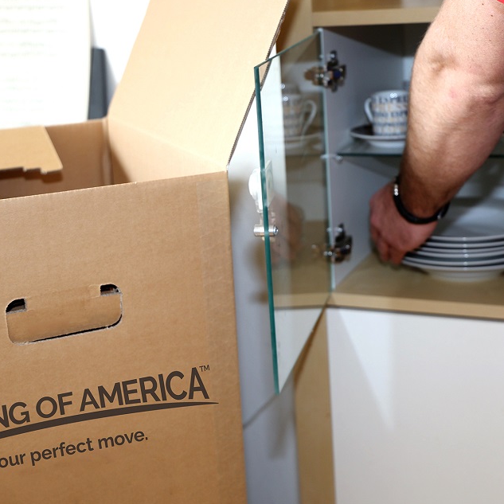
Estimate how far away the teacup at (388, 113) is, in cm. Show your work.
Opposite edges: (386, 90), (385, 137)
Physical size ≈ 8.2 cm
Size in the image = √((386 − 385)² + (137 − 90)²) = 47 px
Focal length ≈ 770 px
Distance = focal length × physical size ÷ size in the image = 770 × 8.2 ÷ 47 = 134.3 cm
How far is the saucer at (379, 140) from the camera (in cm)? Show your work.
Opposite edges: (351, 129), (403, 146)
Physical size ≈ 9.7 cm
Size in the image = √((403 − 351)² + (146 − 129)²) = 55 px
Distance = focal length × physical size ÷ size in the image = 770 × 9.7 ÷ 55 = 135.8 cm
